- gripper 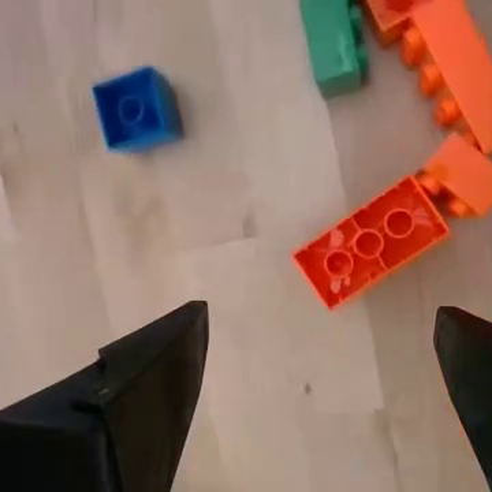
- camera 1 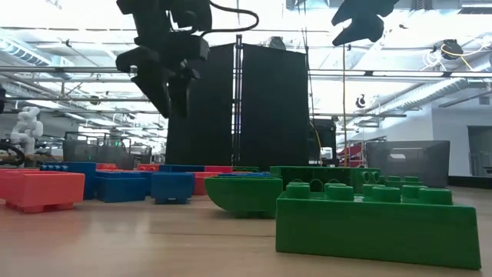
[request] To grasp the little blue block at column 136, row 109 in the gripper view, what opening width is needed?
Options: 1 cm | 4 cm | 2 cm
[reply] 4 cm
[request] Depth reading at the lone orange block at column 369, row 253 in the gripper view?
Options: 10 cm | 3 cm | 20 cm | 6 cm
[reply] 20 cm
